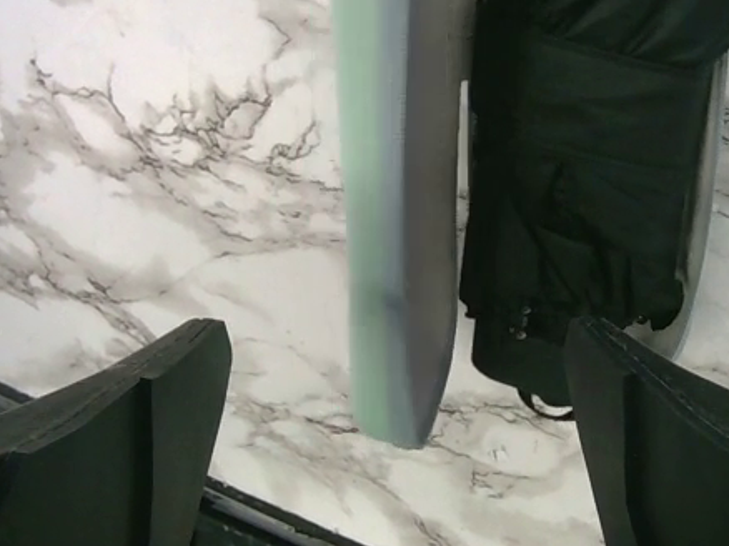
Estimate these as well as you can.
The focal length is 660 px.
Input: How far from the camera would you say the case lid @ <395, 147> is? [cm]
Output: Approximately 15.0 centimetres
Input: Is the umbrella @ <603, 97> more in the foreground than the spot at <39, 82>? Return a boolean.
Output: True
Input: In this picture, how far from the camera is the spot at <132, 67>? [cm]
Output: Approximately 31.6 centimetres
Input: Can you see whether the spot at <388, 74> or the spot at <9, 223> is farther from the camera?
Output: The spot at <9, 223>
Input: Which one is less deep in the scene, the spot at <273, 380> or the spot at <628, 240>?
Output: The spot at <628, 240>
